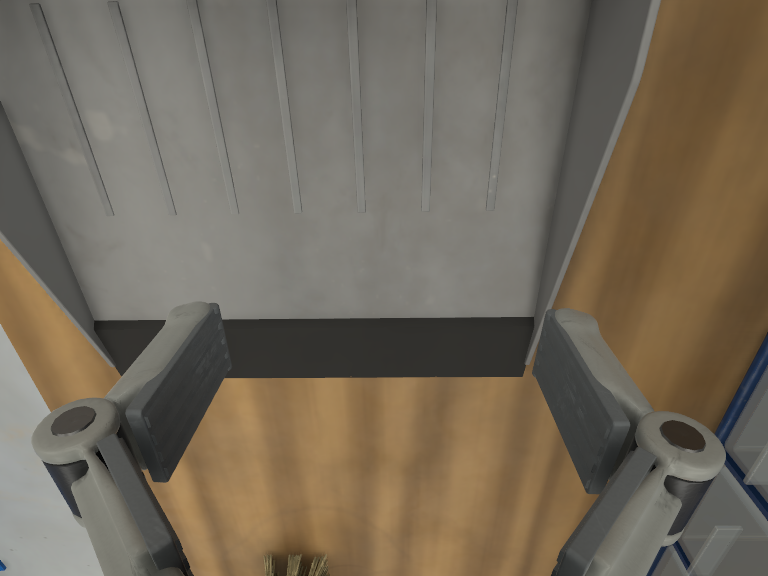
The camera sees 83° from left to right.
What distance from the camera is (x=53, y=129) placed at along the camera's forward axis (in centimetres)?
18.9

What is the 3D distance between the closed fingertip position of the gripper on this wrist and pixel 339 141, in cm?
9.7

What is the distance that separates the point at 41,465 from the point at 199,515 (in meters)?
1.90

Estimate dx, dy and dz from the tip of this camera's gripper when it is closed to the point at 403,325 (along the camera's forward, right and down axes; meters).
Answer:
(0.099, 0.011, 0.005)

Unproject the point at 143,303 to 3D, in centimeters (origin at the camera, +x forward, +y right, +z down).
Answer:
(23.3, -12.8, 0.8)

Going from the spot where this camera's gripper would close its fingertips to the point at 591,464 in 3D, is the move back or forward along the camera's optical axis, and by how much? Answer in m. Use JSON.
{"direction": "back", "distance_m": 0.037}

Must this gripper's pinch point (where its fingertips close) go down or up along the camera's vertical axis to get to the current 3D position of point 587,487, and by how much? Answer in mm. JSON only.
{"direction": "down", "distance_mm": 31}

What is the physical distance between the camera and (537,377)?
133mm

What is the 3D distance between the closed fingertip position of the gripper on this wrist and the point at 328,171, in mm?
94

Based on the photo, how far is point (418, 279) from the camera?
22.3 cm

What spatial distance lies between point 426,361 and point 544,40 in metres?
0.17

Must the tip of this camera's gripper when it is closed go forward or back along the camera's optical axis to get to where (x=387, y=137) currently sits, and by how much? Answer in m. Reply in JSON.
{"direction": "forward", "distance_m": 0.052}

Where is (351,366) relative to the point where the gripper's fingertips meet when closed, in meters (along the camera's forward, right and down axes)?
(0.120, -0.018, 0.031)

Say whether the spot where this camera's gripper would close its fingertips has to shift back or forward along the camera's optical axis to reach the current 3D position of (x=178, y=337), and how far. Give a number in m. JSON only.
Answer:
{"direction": "back", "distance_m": 0.022}

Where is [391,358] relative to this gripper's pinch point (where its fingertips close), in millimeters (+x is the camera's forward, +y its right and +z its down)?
(115, 5, 25)

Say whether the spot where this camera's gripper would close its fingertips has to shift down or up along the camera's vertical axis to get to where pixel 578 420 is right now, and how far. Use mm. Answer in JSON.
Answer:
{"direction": "down", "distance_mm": 17}

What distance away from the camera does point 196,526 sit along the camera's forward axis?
345mm

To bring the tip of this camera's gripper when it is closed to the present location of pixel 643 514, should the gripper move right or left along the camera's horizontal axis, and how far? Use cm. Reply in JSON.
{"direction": "right", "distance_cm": 4.6}

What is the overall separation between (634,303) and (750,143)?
0.09 metres

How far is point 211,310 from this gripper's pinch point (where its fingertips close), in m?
0.05
